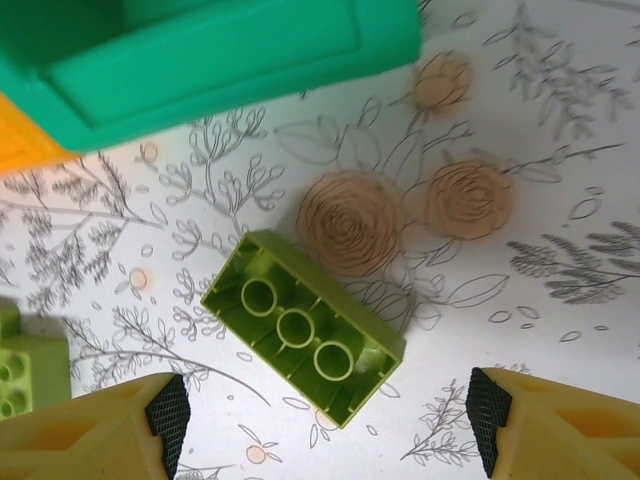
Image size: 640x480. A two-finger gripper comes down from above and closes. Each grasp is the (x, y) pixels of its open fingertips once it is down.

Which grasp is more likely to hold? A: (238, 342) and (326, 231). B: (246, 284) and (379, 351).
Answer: A

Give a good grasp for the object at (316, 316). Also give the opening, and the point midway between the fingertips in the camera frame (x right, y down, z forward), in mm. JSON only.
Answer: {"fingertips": [[269, 368], [355, 258]], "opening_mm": 55, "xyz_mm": [-5, 28, 142]}

